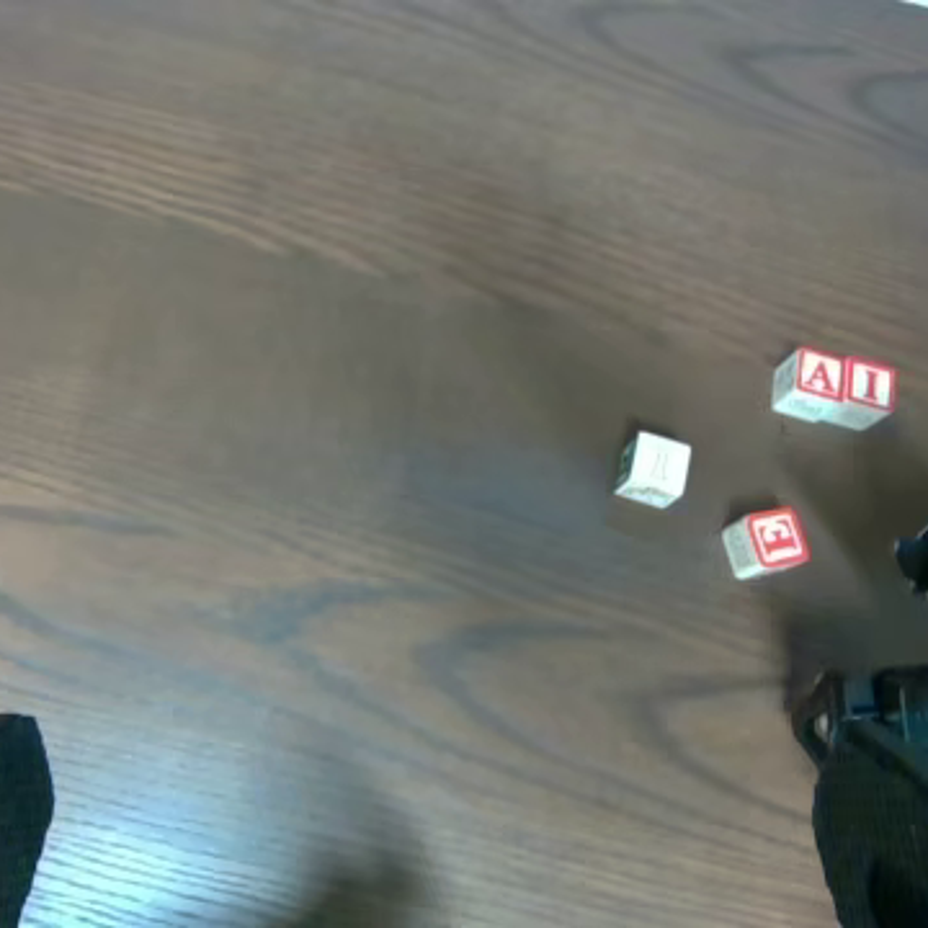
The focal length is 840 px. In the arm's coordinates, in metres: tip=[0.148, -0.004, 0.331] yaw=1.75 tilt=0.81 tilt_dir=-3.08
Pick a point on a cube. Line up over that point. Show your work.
Cube: pixel (658, 454)
Where the gripper would land: (334, 762)
Gap right in the picture ~ 0.168 m
Gap up in the picture ~ 0.160 m
Picture right, in the arm's axes = (cos(yaw), sin(yaw)) = (cos(1.75), sin(1.75)) = (-0.178, 0.984)
Picture up, in the arm's axes = (-sin(yaw), cos(yaw)) = (-0.984, -0.178)
Move = gap right * picture right + gap up * picture up = 0.168 * (-0.178, 0.984) + 0.160 * (-0.984, -0.178) = (-0.187, 0.137) m
New position = tip + move = (0.148, -0.004) + (-0.187, 0.137) = (-0.039, 0.133) m
Length of the move = sqrt((-0.187)**2 + 0.137**2) = 0.232 m
Lined up before the move (within 0.02 m)? 0.232 >= 0.02, so no
